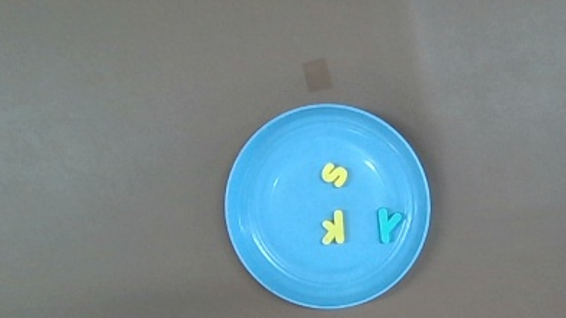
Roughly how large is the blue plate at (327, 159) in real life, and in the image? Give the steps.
Actual size ≈ 19.8 cm
Edges: (255, 134), (400, 279)
Size in the image = √((400 − 255)² + (279 − 134)²) = 205 px
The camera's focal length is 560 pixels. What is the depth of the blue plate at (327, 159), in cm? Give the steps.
Distance = focal length × actual size ÷ size in the image = 560 × 19.8 ÷ 205 = 54.1 cm
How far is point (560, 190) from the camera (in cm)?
55.2
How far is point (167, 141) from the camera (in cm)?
56.1
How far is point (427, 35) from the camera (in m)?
0.542
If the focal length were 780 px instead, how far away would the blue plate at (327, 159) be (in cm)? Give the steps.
Distance = focal length × actual size ÷ size in the image = 780 × 19.8 ÷ 205 = 75.3 cm
